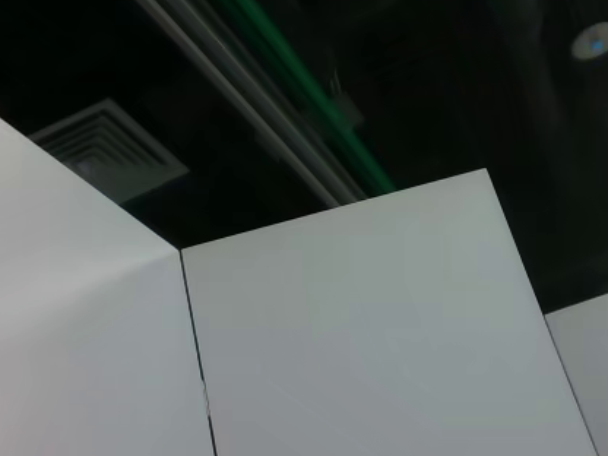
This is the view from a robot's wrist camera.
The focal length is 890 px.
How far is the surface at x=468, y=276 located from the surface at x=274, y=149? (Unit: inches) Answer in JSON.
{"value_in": 85.3}
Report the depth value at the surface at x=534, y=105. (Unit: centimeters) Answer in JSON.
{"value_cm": 368.6}
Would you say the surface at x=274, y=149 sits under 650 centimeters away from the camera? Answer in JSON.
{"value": true}
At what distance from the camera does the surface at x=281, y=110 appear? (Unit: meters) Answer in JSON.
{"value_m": 3.019}
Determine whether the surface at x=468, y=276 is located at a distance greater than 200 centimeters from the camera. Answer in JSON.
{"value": false}
